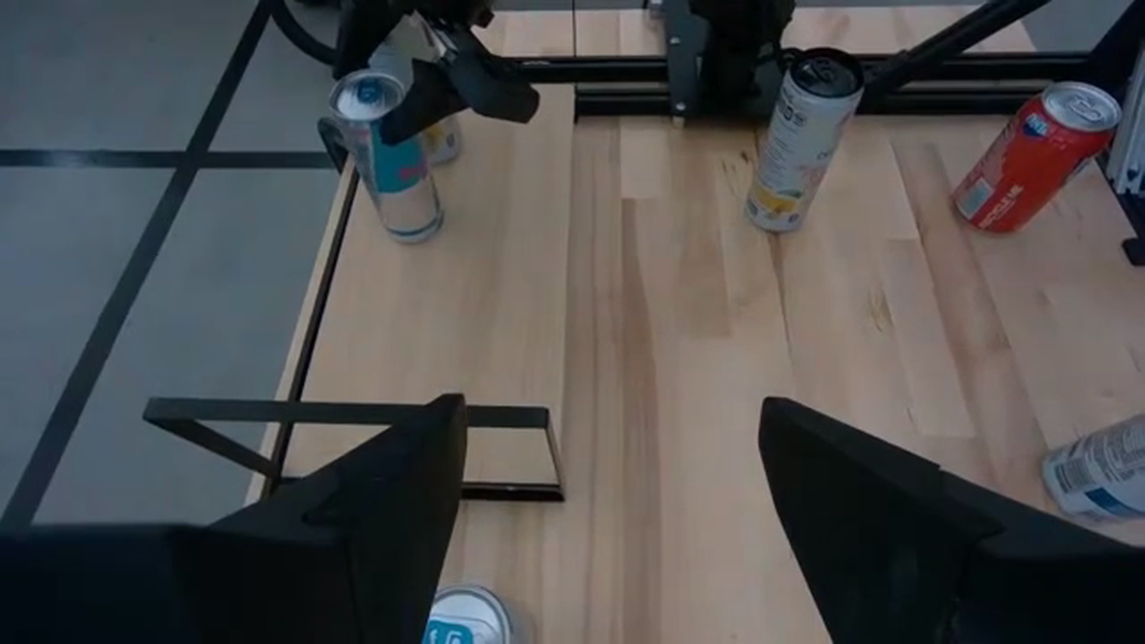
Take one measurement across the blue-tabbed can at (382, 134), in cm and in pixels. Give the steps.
True size ≈ 13.7 cm
Endpoints: (356, 71), (426, 238)
Apparent size = √((426 − 356)² + (238 − 71)²) = 181 px
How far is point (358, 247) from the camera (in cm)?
49.2
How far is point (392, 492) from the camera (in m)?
0.070
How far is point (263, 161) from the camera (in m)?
1.773
